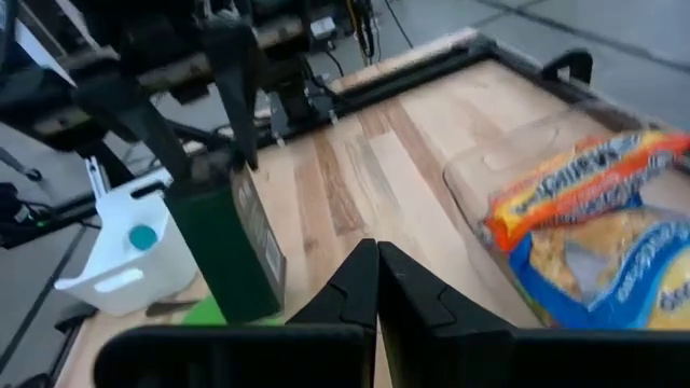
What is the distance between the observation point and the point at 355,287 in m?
0.07

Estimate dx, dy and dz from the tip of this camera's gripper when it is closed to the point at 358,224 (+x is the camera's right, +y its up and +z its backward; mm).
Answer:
(6, -20, -331)

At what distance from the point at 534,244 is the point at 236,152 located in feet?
0.60

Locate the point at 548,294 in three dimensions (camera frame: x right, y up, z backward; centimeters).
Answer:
(11.7, -5.8, -20.1)

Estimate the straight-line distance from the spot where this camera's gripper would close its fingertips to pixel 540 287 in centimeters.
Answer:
14.6

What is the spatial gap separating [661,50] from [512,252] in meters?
2.43

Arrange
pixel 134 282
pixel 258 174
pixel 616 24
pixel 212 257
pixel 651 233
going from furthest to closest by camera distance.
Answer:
pixel 616 24 → pixel 258 174 → pixel 134 282 → pixel 651 233 → pixel 212 257

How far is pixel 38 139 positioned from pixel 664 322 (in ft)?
1.16

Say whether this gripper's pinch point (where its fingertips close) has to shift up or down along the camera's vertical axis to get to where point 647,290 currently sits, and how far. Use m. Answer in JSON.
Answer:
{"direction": "down", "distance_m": 0.032}

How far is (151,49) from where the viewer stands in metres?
0.20

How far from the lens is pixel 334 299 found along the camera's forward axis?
0.07m

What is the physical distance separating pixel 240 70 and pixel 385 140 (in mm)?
376

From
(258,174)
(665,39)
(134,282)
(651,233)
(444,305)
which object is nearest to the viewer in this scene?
(444,305)

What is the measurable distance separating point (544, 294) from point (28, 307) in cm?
262.7

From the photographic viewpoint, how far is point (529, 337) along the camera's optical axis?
0.113 ft

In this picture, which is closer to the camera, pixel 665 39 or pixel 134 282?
pixel 134 282

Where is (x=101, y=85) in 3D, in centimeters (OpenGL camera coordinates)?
(-12.9, 5.7, -18.3)

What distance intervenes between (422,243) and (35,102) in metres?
0.34

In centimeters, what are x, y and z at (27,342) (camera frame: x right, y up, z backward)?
(-158.5, -73.9, -173.4)

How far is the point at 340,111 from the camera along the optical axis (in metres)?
0.65

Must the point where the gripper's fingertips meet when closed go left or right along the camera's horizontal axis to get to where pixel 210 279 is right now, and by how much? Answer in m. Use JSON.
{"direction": "left", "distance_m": 0.075}

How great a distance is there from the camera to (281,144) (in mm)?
644

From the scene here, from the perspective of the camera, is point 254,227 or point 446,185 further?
point 446,185

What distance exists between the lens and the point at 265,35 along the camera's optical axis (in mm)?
219

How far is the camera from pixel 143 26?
0.19 m

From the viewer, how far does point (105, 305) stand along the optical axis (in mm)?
429
